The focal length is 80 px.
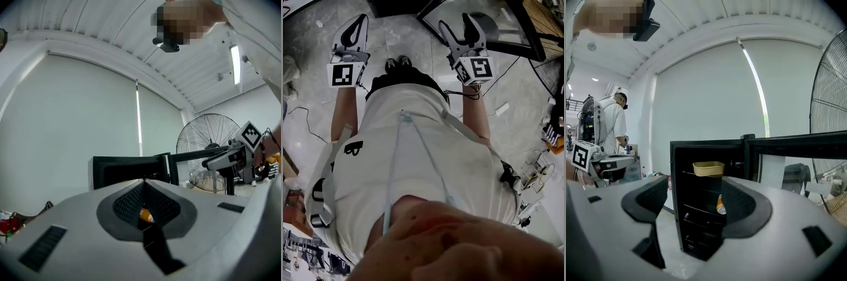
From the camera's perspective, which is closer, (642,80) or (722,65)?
(722,65)

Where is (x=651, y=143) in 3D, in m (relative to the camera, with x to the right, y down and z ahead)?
(-1.013, 0.051, 1.320)

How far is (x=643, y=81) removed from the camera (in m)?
1.198

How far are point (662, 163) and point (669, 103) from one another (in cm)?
99.1

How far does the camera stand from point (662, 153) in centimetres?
120.6

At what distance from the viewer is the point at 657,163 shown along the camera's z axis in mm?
1265

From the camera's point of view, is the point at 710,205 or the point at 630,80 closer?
the point at 710,205

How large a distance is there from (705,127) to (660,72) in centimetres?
164.4

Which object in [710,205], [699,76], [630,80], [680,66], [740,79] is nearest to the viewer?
[710,205]

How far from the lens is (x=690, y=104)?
1030 mm

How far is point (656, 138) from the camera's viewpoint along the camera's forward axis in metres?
1.267

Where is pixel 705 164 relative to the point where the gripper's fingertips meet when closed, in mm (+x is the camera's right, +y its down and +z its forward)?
(17, 93, 370)

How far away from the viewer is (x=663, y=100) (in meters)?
1.218

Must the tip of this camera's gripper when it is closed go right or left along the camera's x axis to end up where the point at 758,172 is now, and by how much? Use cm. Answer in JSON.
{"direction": "right", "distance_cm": 18.1}

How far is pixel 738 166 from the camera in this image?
0.342 m

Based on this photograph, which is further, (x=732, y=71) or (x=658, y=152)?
(x=658, y=152)

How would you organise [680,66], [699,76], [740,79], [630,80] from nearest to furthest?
[740,79] → [699,76] → [680,66] → [630,80]

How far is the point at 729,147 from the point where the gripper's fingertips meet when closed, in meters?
0.247

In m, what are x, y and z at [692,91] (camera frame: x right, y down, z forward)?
(-0.177, -0.678, 1.023)

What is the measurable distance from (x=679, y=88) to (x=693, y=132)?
732 mm

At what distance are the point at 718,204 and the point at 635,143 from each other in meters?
1.601

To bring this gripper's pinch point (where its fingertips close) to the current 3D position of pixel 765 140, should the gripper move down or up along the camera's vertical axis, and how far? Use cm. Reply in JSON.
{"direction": "up", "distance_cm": 4.9}

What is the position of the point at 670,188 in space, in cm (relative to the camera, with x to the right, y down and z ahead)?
(-44.9, 62.6, 92.6)

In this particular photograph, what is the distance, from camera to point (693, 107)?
1.017 metres

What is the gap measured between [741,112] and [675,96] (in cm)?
96.1

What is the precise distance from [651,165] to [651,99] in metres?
1.315

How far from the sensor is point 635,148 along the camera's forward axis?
114.7 centimetres
